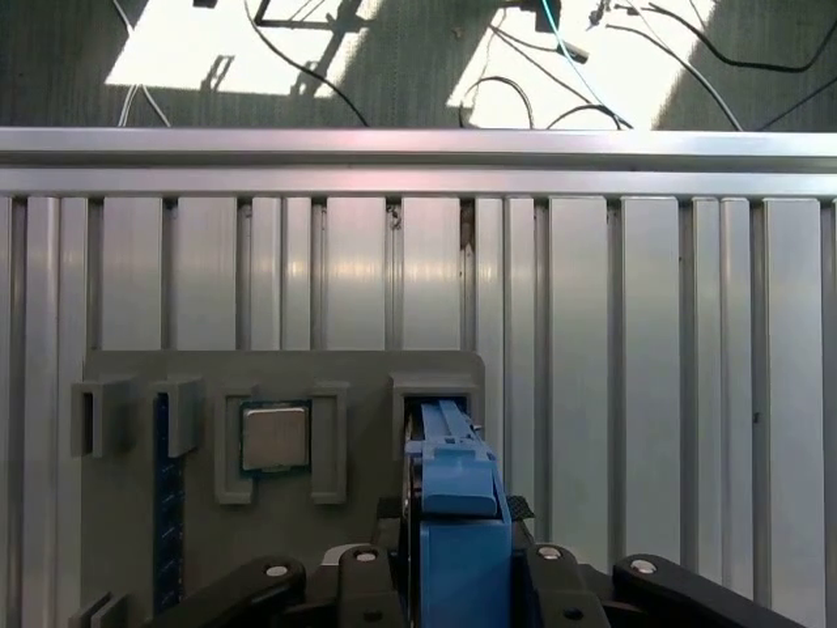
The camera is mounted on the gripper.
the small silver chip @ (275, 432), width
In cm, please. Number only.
3.2
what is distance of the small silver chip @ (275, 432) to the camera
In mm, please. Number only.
256
